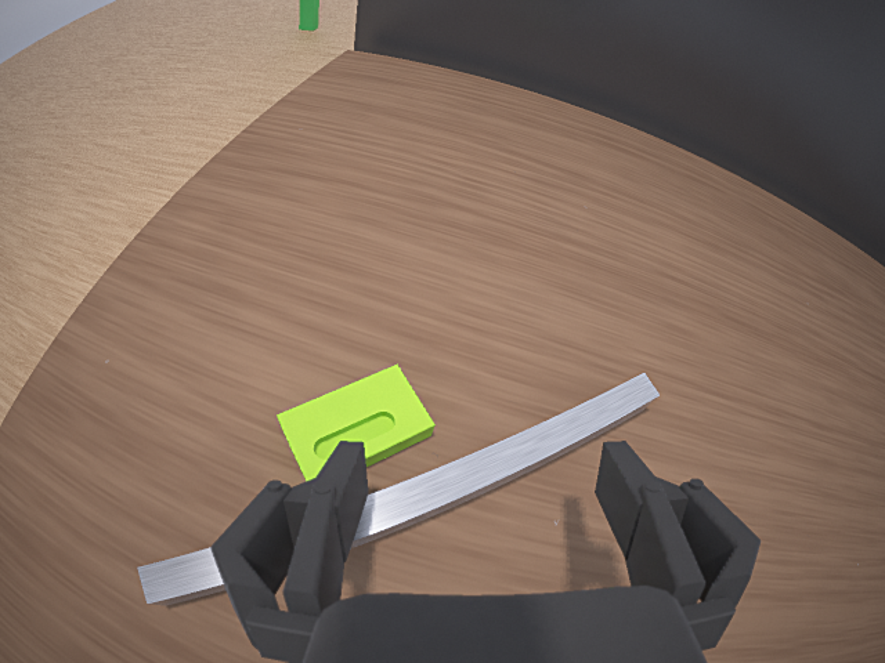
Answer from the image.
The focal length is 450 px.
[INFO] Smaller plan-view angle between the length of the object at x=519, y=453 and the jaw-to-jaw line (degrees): 27
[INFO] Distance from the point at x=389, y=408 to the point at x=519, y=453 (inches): 2.5
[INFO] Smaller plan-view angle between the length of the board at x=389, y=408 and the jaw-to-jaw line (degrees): 33
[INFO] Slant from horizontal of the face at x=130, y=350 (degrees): 0
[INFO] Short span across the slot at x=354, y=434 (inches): 0.4
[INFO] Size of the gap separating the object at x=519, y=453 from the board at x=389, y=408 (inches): 0.6
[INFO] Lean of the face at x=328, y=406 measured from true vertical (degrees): 90
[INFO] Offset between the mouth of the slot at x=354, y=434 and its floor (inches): 0.2
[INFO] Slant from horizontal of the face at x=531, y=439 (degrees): 0
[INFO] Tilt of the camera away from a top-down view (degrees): 36
